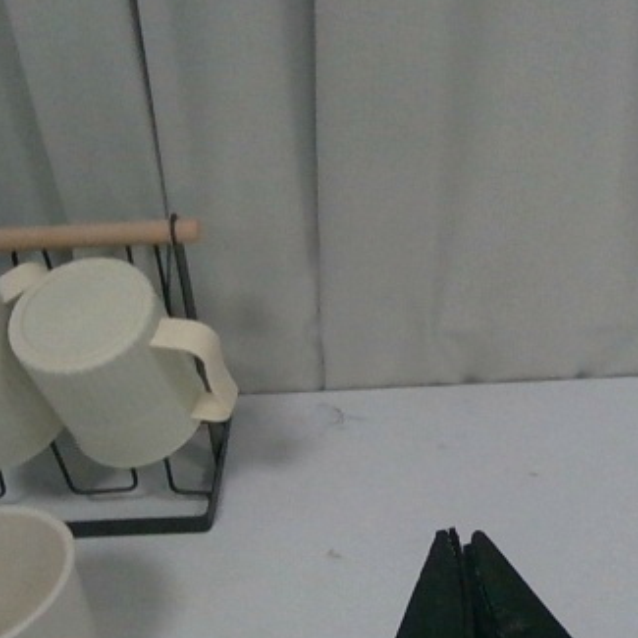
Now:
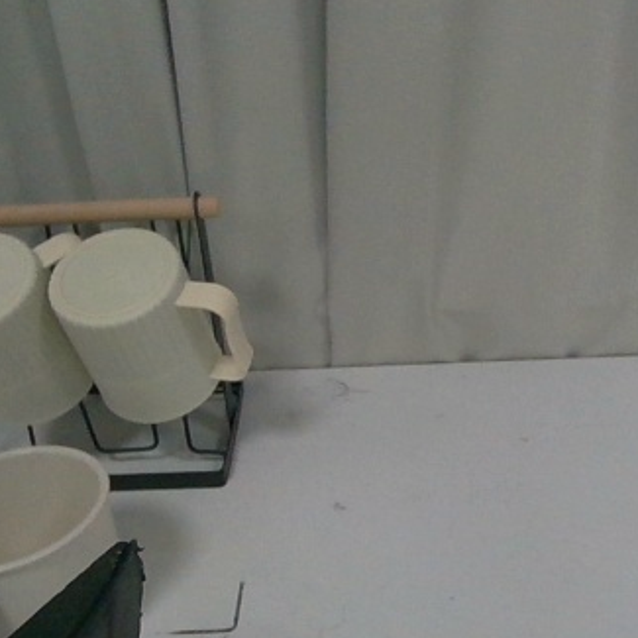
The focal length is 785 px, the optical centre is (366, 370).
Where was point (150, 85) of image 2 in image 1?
[121, 95]
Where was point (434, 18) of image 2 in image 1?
[434, 20]
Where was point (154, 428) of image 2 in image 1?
[132, 471]
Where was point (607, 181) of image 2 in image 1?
[622, 194]
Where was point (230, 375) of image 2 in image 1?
[213, 415]
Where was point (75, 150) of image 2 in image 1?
[42, 165]
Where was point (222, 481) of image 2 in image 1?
[207, 526]
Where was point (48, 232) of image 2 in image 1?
[14, 259]
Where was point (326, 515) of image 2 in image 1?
[320, 565]
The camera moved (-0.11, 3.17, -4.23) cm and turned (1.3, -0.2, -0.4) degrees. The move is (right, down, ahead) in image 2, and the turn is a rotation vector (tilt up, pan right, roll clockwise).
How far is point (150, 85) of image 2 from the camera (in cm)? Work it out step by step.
Match in image 1: (121, 95)
Lens distortion: small
With the camera's turn undone = (121, 95) rotated by (-1.3, 0.2, 0.4) degrees = (128, 113)
Disparity in y = 113 - 85 = 28 px
Pixels from centre = 113 - 370 = -257 px
Depth = (focal length * move down - pixels from centre * move ahead) / disparity = (785 * 3.17 - (-257) * (-4.23)) / 28 = (2488.45 - 1087.11) / 28 = 1401.34 / 28 = 50.0 cm
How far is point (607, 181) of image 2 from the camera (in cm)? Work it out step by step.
Match in image 1: (622, 194)
Lens distortion: small
With the camera's turn undone = (622, 194) rotated by (-1.3, 0.2, 0.4) degrees = (625, 214)
Disparity in y = 214 - 181 = 33 px
Pixels from centre = 214 - 370 = -156 px
Depth = (focal length * move down - pixels from centre * move ahead) / disparity = (785 * 3.17 - (-156) * (-4.23)) / 33 = (2488.45 - 659.88) / 33 = 1828.57 / 33 = 55.4 cm
